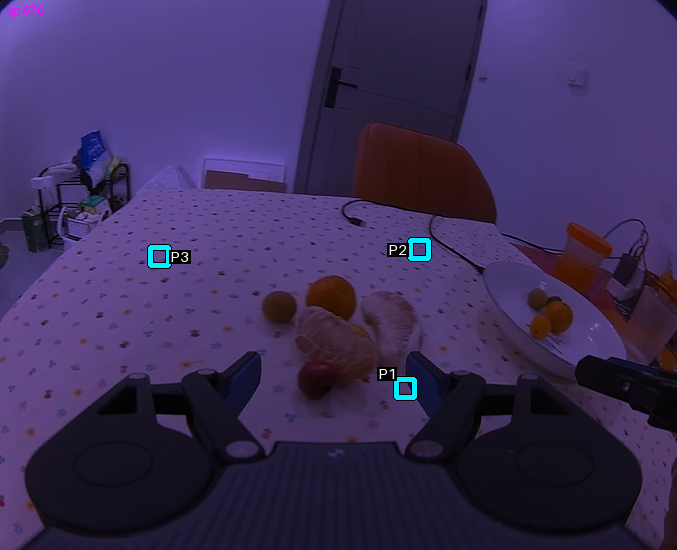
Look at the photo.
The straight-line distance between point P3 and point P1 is 270 mm.
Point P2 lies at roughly 436 mm from the camera.
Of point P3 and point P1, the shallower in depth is point P1.
